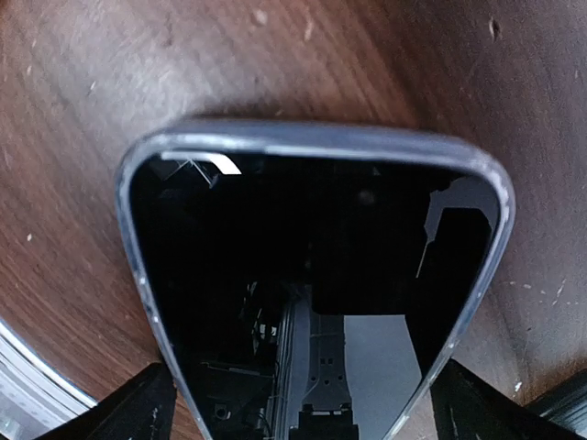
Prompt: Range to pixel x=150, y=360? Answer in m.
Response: About 0.092 m

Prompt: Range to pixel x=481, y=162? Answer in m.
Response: About 0.049 m

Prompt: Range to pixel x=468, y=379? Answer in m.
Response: About 0.072 m

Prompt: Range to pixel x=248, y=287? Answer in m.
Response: About 0.065 m

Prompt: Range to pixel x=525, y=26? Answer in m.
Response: About 0.042 m

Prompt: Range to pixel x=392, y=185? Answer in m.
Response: About 0.052 m

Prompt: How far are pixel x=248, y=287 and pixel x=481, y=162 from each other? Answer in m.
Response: About 0.053 m

